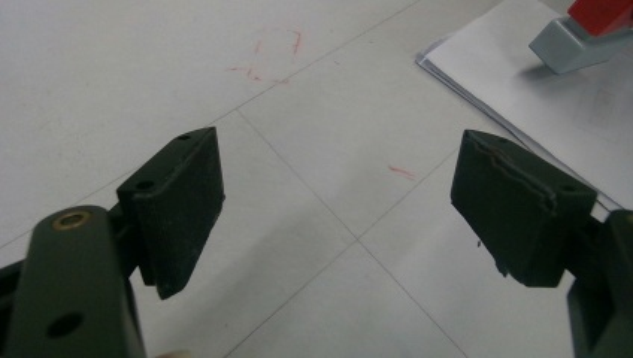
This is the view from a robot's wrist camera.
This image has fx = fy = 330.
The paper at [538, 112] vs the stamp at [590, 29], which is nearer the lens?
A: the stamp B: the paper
A
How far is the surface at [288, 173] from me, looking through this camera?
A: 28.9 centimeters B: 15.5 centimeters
B
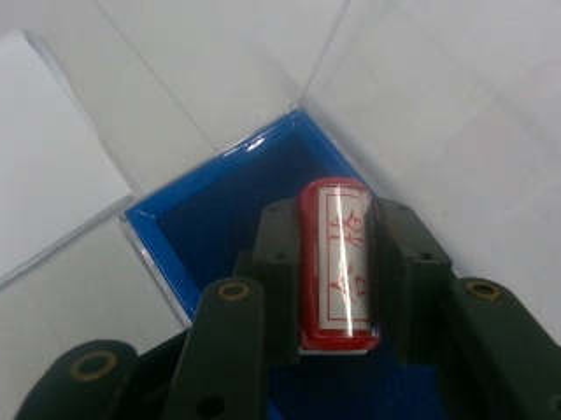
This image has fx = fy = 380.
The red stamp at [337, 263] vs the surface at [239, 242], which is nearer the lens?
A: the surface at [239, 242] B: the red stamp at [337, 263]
B
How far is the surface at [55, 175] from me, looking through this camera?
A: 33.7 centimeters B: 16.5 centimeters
B
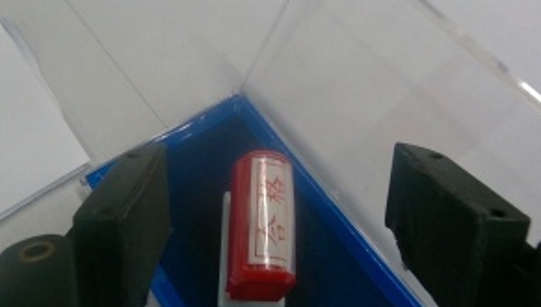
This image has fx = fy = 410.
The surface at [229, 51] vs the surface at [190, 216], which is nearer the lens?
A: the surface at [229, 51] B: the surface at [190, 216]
B
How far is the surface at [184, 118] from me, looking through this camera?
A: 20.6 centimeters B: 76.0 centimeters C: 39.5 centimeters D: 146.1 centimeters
A
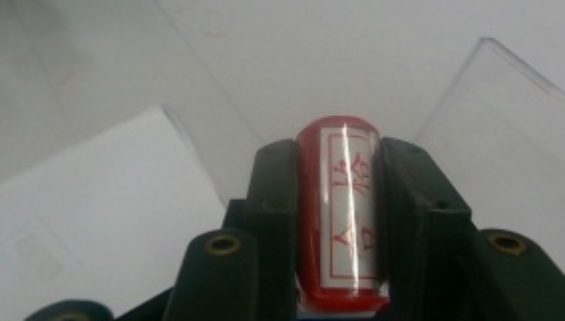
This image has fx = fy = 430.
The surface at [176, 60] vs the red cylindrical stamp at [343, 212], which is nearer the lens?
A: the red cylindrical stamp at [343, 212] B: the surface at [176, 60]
A
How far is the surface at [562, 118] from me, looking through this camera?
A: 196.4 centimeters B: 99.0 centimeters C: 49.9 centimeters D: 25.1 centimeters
D
